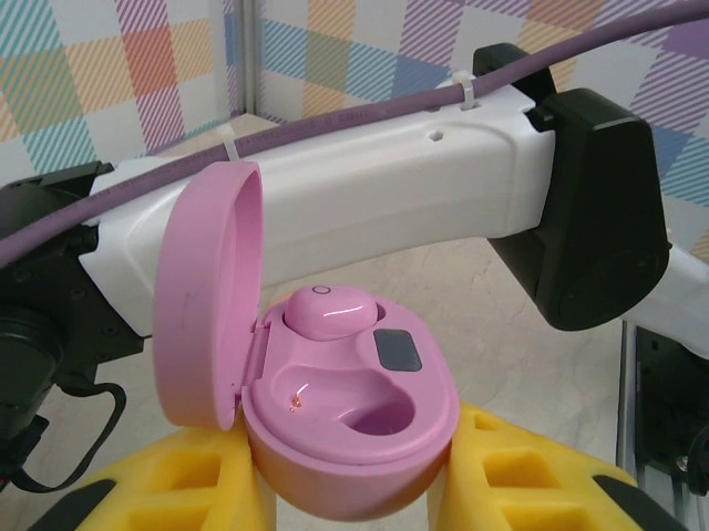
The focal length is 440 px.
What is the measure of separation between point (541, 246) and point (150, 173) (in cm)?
16.7

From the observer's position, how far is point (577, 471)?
6.2cm

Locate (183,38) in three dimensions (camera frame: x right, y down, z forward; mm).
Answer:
(-268, -373, 701)

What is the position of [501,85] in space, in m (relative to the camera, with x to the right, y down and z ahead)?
(0.064, -0.076, 0.180)

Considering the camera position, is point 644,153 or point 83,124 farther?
point 83,124

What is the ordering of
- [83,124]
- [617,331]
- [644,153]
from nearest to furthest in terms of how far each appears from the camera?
[644,153] < [617,331] < [83,124]

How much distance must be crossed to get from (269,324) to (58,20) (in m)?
0.631

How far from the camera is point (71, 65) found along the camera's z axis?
55.9 centimetres

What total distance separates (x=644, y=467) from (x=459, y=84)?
394 millimetres

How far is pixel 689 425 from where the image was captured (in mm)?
408

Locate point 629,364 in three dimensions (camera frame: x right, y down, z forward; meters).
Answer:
(0.308, 0.107, 0.471)

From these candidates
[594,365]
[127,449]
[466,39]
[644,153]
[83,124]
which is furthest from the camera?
[466,39]

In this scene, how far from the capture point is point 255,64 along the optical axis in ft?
2.734

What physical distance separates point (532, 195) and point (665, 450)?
36.4 cm

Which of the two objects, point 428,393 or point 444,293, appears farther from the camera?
point 444,293

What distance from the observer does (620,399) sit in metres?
0.440

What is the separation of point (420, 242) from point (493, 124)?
0.055 meters

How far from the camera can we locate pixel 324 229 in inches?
6.77

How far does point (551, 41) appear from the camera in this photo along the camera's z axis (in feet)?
1.979

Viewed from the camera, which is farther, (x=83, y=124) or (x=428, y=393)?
(x=83, y=124)

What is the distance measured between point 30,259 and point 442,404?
0.473 feet

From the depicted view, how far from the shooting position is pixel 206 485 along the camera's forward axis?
6.9cm

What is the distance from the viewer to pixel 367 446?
0.065 m
